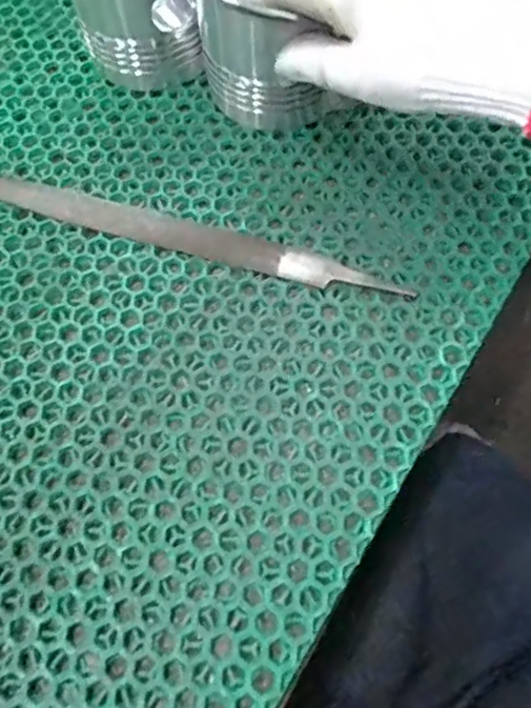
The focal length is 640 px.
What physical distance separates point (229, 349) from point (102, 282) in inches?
3.08

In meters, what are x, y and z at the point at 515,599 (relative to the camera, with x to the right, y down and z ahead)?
(0.163, 0.158, 0.434)

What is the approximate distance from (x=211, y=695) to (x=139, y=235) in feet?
0.718

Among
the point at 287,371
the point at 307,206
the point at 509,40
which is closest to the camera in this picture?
the point at 509,40

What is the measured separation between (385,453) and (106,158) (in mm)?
228

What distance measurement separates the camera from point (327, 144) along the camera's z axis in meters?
0.369

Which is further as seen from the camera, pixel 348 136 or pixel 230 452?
pixel 348 136

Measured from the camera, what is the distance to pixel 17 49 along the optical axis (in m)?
0.406

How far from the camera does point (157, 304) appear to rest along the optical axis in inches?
13.07

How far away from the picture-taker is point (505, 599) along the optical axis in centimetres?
43.6

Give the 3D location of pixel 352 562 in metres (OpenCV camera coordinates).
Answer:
(0.037, 0.088, 0.283)

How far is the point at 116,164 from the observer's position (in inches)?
14.44

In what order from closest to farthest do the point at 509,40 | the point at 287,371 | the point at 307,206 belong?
the point at 509,40
the point at 287,371
the point at 307,206

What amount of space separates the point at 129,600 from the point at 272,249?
0.180 meters

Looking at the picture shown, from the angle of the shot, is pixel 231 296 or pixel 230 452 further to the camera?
pixel 231 296

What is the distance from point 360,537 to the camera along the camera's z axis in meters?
0.288

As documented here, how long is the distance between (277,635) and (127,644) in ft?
0.202

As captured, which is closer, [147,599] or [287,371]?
[147,599]

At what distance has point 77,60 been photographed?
0.399 metres

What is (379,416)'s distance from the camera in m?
0.309

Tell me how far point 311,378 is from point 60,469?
0.125 meters

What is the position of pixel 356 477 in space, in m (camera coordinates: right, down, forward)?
(0.041, 0.055, 0.298)

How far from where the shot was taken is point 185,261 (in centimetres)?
34.0
